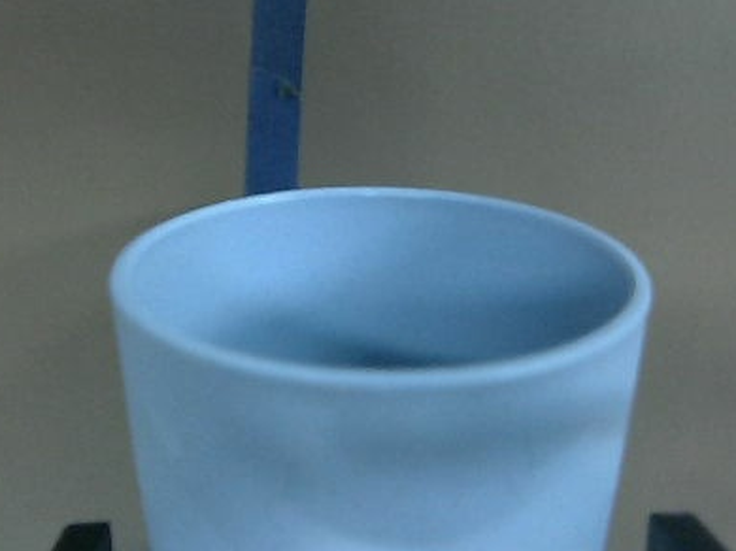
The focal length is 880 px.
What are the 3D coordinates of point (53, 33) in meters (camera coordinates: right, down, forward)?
(-0.058, -0.045, 0.156)

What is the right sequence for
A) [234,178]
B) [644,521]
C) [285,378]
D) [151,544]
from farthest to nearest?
[644,521], [234,178], [151,544], [285,378]

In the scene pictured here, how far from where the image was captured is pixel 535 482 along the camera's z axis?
0.450 ft

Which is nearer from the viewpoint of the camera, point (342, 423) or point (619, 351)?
point (342, 423)

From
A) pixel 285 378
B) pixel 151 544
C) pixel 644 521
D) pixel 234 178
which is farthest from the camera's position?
pixel 644 521

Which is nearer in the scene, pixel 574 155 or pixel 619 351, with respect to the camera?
pixel 619 351

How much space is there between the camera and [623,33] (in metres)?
0.17

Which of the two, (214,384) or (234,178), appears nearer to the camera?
(214,384)

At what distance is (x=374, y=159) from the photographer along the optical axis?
17.3 cm

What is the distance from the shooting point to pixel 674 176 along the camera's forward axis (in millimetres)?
184

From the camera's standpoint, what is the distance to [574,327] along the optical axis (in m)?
0.18

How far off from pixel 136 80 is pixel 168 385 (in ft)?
0.21

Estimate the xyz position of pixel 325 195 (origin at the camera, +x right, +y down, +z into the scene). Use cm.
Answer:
(-0.8, -1.5, 16.6)

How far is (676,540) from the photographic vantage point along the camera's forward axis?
140 millimetres

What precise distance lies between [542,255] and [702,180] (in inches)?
1.57

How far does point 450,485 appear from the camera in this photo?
0.422ft

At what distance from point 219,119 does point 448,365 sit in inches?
2.57

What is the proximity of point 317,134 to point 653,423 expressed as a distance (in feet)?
0.32

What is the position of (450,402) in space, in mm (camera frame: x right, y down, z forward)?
(11, 18, 125)

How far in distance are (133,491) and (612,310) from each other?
4.09 inches

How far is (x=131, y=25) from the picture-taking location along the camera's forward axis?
158 mm

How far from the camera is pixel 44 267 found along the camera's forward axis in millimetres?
167

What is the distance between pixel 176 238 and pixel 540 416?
0.07 metres
